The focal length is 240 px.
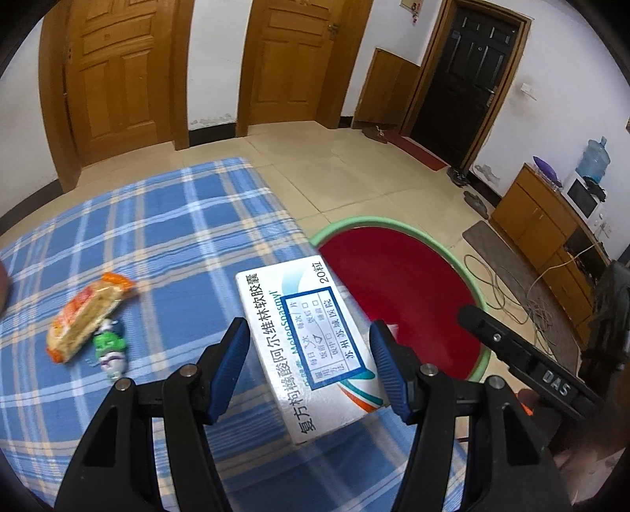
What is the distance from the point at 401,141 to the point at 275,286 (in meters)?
2.61

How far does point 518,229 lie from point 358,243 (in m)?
1.77

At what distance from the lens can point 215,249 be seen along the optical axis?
0.683 feet

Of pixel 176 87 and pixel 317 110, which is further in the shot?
pixel 317 110

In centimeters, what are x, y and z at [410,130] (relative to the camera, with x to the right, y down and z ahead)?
(115.0, -152.5, 239.5)

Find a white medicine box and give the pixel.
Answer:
(307,347)

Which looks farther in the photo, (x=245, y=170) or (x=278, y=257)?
(x=245, y=170)

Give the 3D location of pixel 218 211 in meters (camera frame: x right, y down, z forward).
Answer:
(-0.100, -0.052, 0.241)

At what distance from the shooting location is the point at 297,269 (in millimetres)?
127

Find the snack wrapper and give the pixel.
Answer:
(84,315)

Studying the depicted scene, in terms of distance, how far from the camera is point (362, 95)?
72.21 inches

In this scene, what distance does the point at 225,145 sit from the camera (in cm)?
145.6

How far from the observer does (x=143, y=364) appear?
0.13 meters

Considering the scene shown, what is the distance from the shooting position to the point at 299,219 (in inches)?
43.12

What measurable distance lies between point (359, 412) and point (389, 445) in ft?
0.26

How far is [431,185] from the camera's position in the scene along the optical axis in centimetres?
166.5

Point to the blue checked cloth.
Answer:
[177,236]

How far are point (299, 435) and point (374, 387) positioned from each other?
1.55 inches

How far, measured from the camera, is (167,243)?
0.20 m
